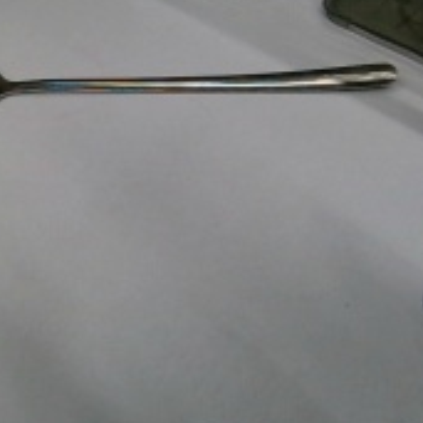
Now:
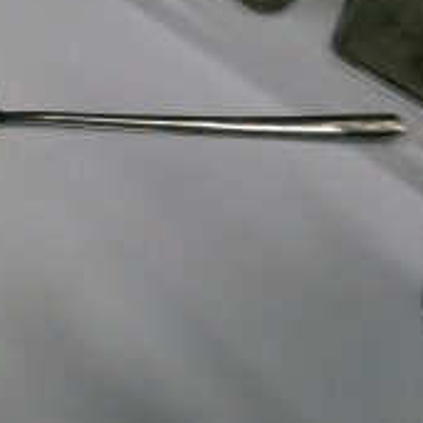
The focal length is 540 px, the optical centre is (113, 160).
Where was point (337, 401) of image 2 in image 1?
[352, 317]
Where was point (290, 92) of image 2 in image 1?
[286, 52]
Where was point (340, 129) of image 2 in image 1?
[336, 81]
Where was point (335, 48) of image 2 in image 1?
[326, 12]
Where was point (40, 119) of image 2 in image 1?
[49, 86]
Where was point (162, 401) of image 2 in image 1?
[180, 326]
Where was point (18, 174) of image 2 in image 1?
[29, 135]
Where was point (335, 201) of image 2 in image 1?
[336, 143]
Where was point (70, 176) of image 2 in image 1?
[80, 134]
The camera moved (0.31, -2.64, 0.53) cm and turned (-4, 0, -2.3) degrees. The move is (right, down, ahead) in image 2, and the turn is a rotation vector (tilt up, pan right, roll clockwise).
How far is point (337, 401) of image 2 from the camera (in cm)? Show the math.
Same point in image 1: (352, 317)
Lens distortion: small
Corrected for the turn = (352, 317) rotated by (4, 0, 2.3) degrees = (342, 286)
Shift in y = 286 - 401 = -115 px
Pixels from centre = 286 - 160 = 126 px
Depth = (focal length × move down - pixels from centre × move ahead) / shift = (540 × (-2.64) - 126 × 0.53) / (-115) = (-1425.6 - 66.78) / (-115) = -1492.38 / (-115) = 13.0 cm
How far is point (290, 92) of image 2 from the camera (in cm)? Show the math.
Same point in image 1: (286, 52)
Lens distortion: small
Corrected for the turn = (286, 52) rotated by (4, 0, 2.3) degrees = (294, 19)
Shift in y = 19 - 92 = -73 px
Pixels from centre = 19 - 160 = -141 px
Depth = (focal length × move down - pixels from centre × move ahead) / shift = (540 × (-2.64) - (-141) × 0.53) / (-73) = (-1425.6 - (-74.73)) / (-73) = -1350.87 / (-73) = 18.5 cm
